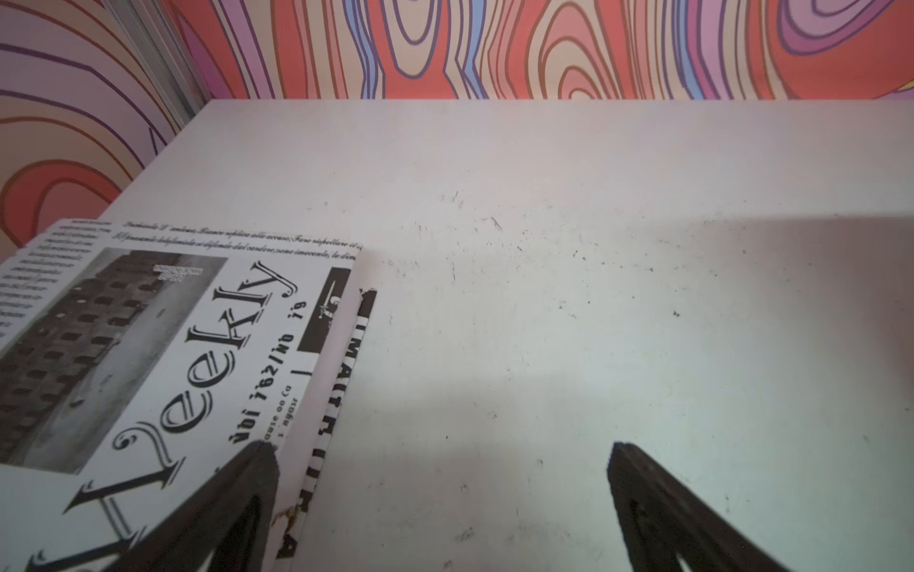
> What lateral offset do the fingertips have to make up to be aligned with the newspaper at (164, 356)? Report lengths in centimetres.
12.1 centimetres left
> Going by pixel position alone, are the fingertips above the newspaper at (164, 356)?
no
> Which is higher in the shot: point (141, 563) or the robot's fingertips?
the robot's fingertips
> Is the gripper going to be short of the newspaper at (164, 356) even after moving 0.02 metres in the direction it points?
yes
